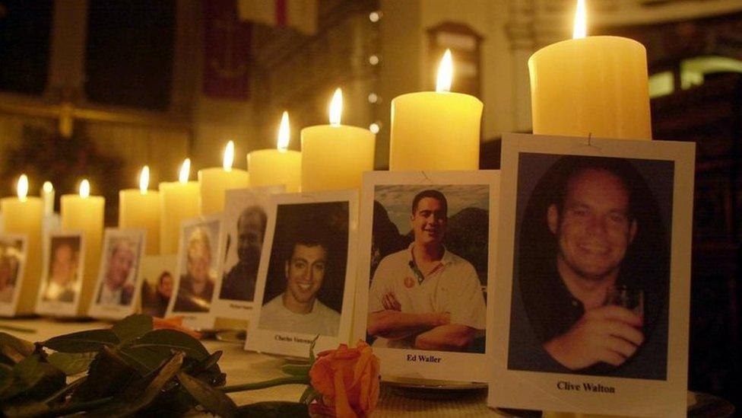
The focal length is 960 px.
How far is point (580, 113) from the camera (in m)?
0.591
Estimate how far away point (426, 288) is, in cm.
64.6
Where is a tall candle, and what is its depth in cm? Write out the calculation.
Location: (92, 231)
Edge pixels: (83, 180), (86, 311)
Apparent span = sqrt((86 - 83)^2 + (311 - 180)^2) = 131 px
Physical span ≈ 16.4 cm
Distance from the camera = focal length * physical span / apparent span = 960 * 16.4 / 131 = 120.2 cm
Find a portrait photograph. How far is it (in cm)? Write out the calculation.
Location: (426, 266)
Edge pixels: (428, 173), (431, 377)
Apparent span = sqrt((431 - 428)^2 + (377 - 173)^2) = 204 px
Physical span ≈ 13.8 cm
Distance from the camera = focal length * physical span / apparent span = 960 * 13.8 / 204 = 64.9 cm
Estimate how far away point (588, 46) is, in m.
0.589
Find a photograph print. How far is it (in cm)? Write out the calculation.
Location: (591, 266)
Edge pixels: (588, 374), (593, 156)
Apparent span = sqrt((593 - 588)^2 + (374 - 156)^2) = 218 px
Physical span ≈ 12.9 cm
Distance from the camera = focal length * physical span / apparent span = 960 * 12.9 / 218 = 56.8 cm
